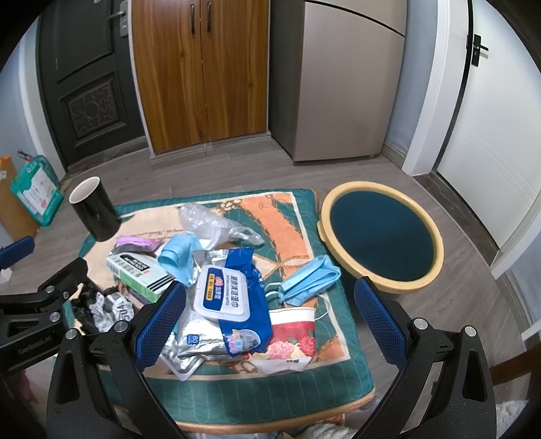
- does pixel [125, 74] sit further than 500 millimeters away from the lens
True or false?
= true
- Please report the distance between the lens and the round yellow-rimmed basin seen at [382, 237]. [millimetres]
= 350
- Distance of the red flowered paper cup seen at [293, 338] relative to the green medicine box seen at [138, 275]? [millimetres]
= 219
- Looking at this photo, what's the depth of the green medicine box seen at [138, 275]? [millimetres]
= 239
- The blue wet-wipe pack seen at [230, 297] or the black mug seen at [93, 210], farther from camera?
= black mug
- How far does the patterned cushion seen at [338, 355] lie from the point of view of this shot? [millimetres]
= 213
- depth of the red flowered paper cup seen at [293, 338]
[millimetres]
= 207
- Any idea how far the blue wet-wipe pack seen at [230, 297] is from the round yellow-rimmed basin seen at [382, 237]? [millimetres]
= 290
